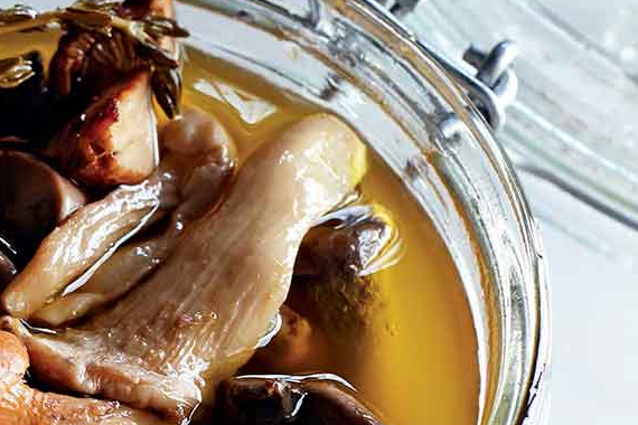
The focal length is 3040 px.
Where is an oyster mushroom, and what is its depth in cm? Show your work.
Location: (209, 281)
Edge pixels: (75, 392), (354, 133)
Size in pixels = √((354 - 75)² + (392 - 133)²) = 381 px
Physical size ≈ 4.4 cm
Depth = focal length × physical size / size in pixels = 3040 × 4.4 / 381 = 35.1 cm
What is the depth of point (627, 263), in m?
0.46
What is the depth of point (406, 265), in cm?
37.5
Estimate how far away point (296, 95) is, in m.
0.40
